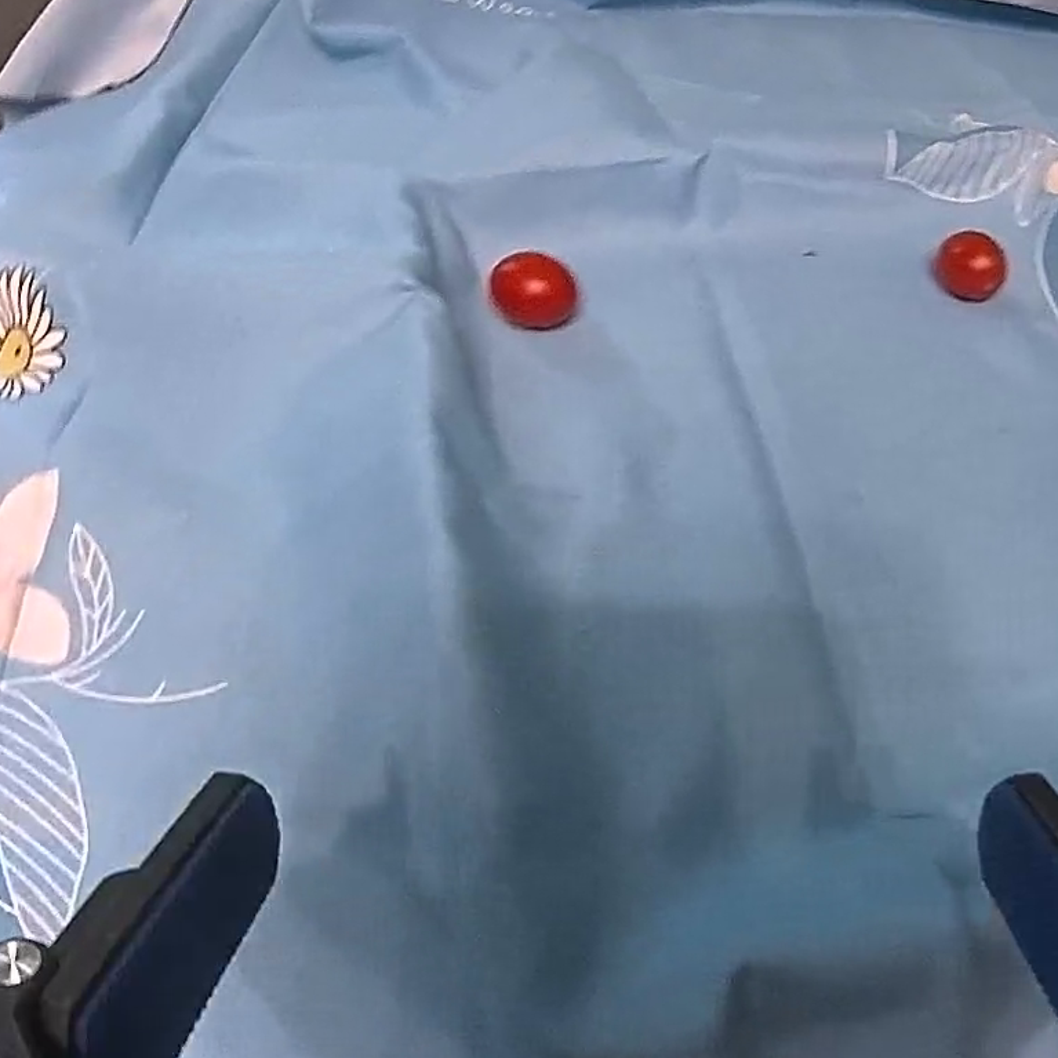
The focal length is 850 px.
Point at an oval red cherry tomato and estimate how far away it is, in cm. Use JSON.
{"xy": [533, 290], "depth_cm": 26.5}
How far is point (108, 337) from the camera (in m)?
0.25
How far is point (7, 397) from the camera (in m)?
0.23
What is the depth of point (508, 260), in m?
0.27
